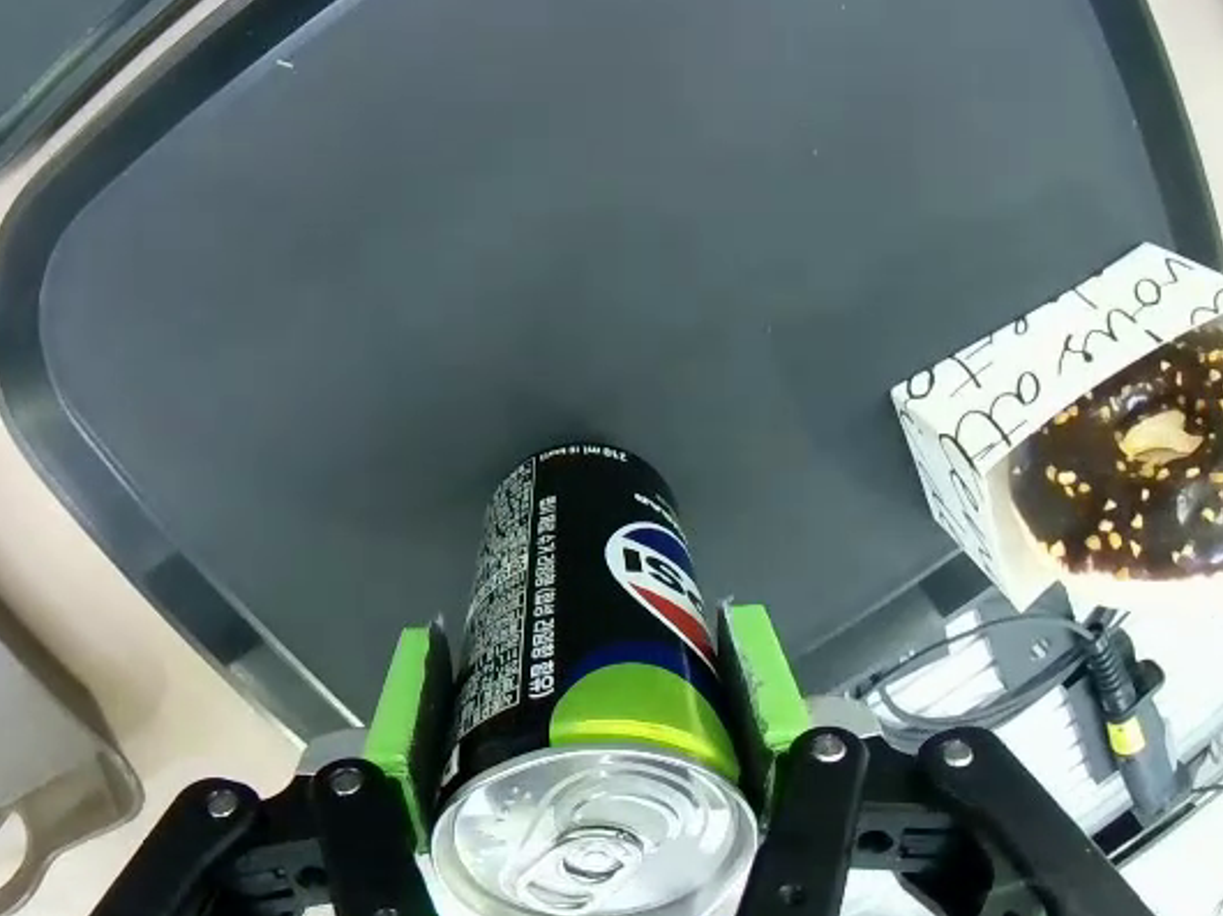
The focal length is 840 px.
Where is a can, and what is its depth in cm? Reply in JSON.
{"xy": [598, 817], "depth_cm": 11.1}
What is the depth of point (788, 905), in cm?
7.6
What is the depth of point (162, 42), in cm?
18.2
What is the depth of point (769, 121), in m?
0.201
